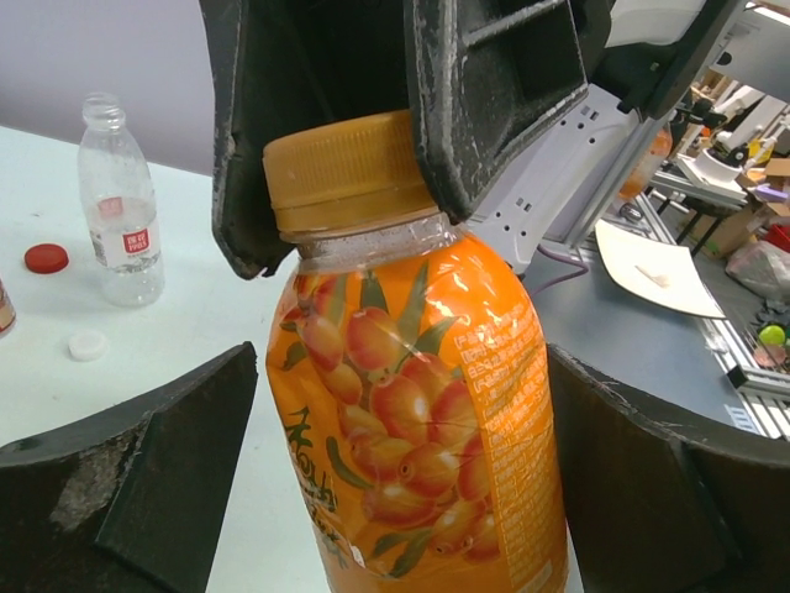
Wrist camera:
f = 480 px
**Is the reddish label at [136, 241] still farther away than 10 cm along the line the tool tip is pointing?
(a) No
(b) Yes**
(b) Yes

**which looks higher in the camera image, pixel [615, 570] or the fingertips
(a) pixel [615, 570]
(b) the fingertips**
(b) the fingertips

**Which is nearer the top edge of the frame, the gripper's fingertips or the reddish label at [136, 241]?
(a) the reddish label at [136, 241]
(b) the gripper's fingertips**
(a) the reddish label at [136, 241]

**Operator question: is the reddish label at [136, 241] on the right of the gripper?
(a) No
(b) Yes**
(a) No

